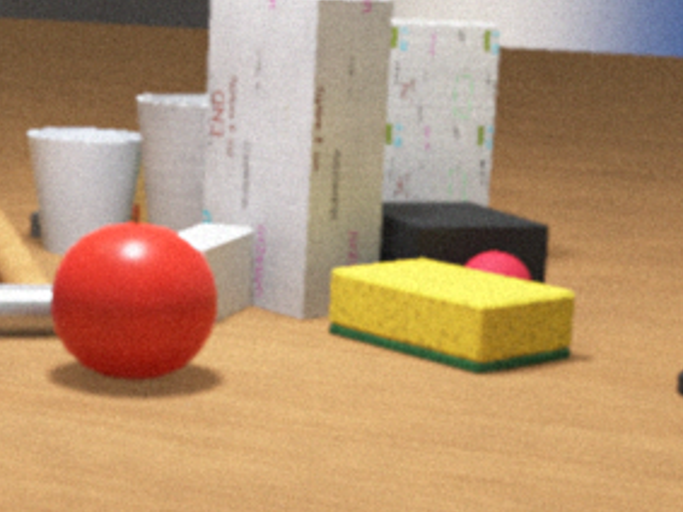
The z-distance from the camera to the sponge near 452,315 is 86 cm.
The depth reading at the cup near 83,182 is 112 cm.
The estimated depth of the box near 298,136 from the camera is 96 cm.
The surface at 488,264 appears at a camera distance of 96 cm.
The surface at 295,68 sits 95 cm from the camera.
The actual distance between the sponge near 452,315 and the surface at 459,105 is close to 29 cm.
